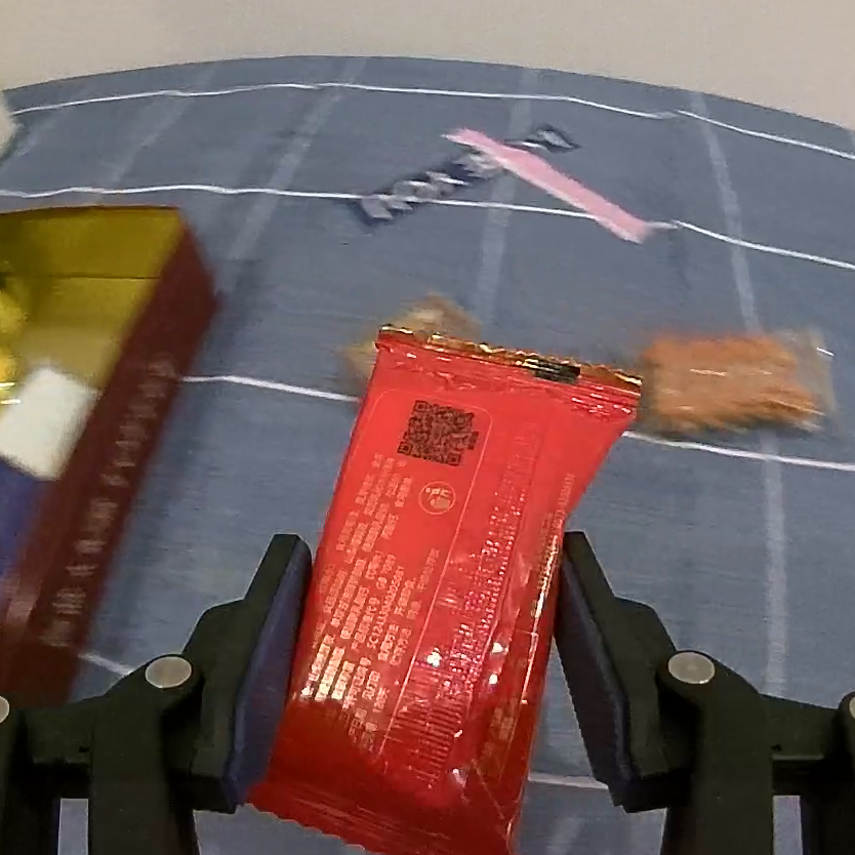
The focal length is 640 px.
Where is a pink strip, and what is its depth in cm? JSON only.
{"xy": [525, 165], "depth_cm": 33.2}
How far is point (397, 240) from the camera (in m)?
0.299
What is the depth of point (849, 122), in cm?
36.0
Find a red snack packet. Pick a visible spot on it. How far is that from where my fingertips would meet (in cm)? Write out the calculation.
Where the fingertips would meet: at (433, 565), depth ≈ 12.9 cm
Red snack packet: at (406, 734), depth ≈ 9.2 cm
Forward = object depth - fingertip depth = 9.2 - 12.9 = -3.7 cm
Right of the fingertips ≈ -0.5 cm
Down from the fingertips ≈ 1.9 cm
Total distance = √(forward² + right² + down²) = √((-3.7)² + (-0.5)² + 1.9²) = 4.2 cm
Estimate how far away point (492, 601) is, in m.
0.104
